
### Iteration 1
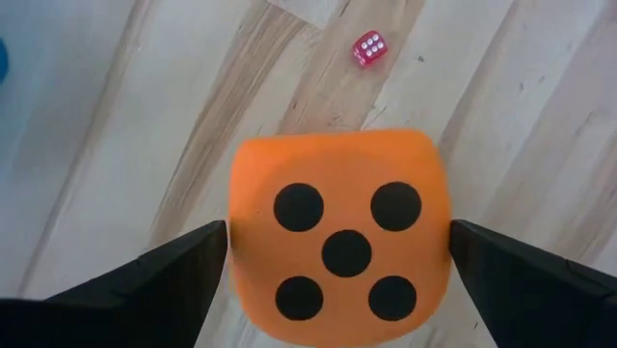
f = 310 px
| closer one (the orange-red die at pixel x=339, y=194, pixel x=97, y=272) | The orange-red die at pixel x=339, y=194 |
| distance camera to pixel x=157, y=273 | 0.067 m |
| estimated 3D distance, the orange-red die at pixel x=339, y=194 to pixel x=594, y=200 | 0.182 m |

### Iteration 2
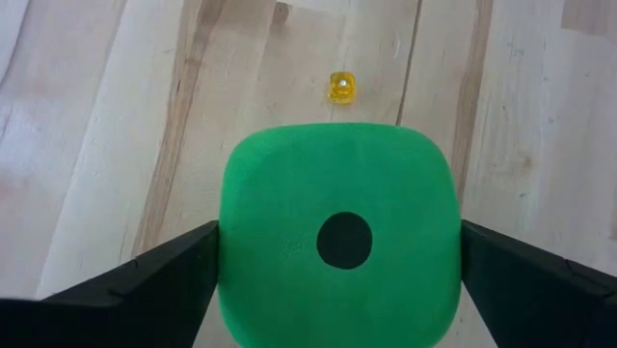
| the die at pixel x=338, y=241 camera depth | 0.098 m |
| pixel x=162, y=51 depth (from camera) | 0.183 m |
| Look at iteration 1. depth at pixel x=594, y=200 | 0.187 m |
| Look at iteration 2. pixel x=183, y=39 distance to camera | 0.184 m |

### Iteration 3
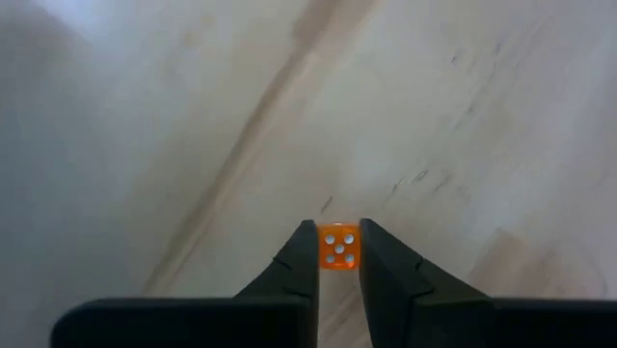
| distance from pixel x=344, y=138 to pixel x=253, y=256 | 0.057 m |
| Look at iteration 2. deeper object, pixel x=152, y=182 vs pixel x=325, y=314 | Pixel x=152, y=182 |
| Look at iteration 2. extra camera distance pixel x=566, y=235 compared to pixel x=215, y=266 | 0.079 m |
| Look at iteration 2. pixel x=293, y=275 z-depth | 0.096 m |
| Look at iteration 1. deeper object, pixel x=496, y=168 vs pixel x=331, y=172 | Pixel x=496, y=168 |
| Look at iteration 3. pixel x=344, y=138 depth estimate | 0.121 m |
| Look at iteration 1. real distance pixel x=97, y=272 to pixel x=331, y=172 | 0.175 m |
